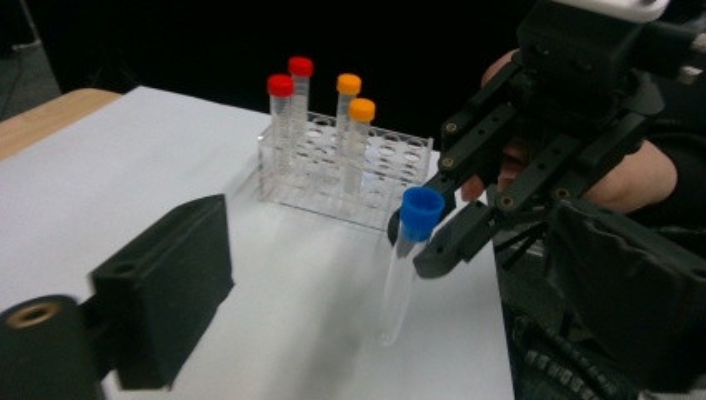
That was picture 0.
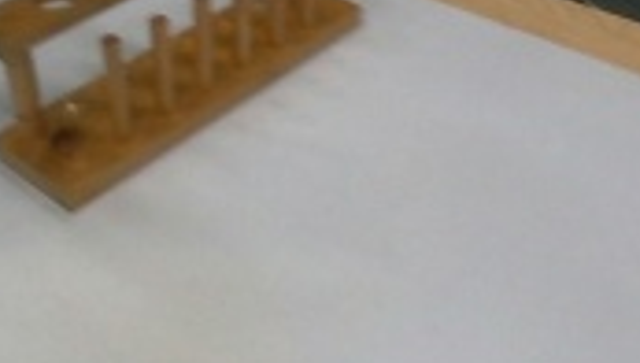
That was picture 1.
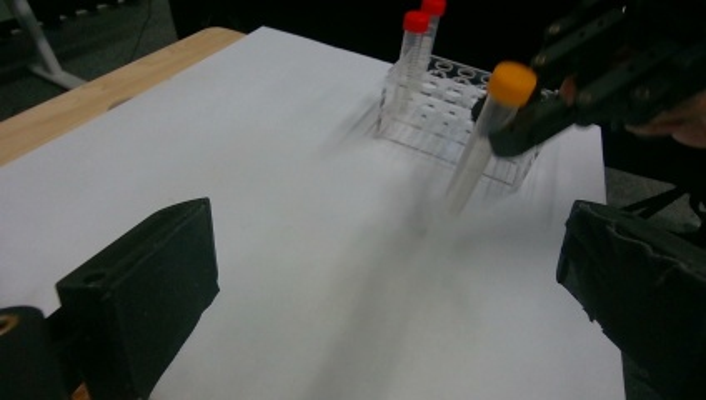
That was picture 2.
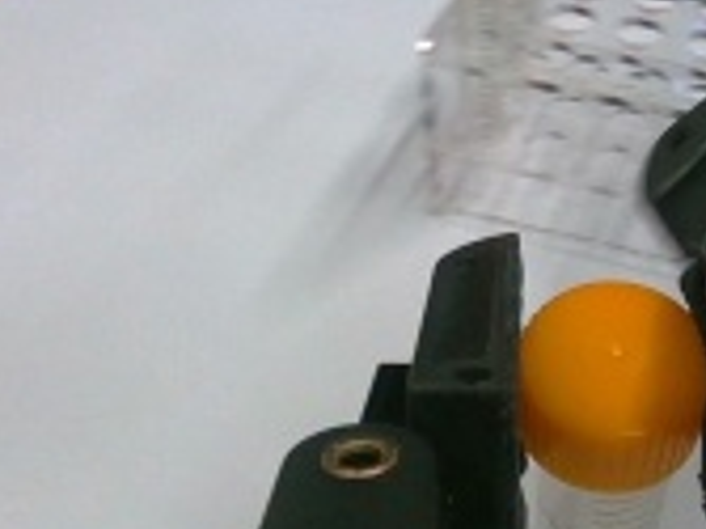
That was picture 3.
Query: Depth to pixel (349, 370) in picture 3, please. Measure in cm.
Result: Pixel (349, 370) in picture 3 sits about 30.2 centimeters away.
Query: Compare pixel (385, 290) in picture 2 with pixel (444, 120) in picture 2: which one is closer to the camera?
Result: Pixel (385, 290) in picture 2 is closest.
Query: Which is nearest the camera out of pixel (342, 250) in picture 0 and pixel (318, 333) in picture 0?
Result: It's pixel (318, 333) in picture 0.
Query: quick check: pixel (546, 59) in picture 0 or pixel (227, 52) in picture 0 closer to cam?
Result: Pixel (546, 59) in picture 0 is nearer the lens.
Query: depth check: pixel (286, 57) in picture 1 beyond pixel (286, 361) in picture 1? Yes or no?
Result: yes
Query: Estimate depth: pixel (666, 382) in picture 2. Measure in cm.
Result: Somewhere near 6.2 centimeters.
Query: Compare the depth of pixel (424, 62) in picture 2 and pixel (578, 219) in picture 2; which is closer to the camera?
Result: Going with pixel (578, 219) in picture 2.
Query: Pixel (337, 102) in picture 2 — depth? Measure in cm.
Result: The camera is 43.1 centimeters from pixel (337, 102) in picture 2.
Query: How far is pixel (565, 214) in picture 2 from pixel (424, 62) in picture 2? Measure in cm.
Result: It's about 19.4 centimeters.
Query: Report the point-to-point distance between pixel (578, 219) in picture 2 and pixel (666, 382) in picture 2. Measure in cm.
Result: Roughly 3.2 centimeters in a straight line.
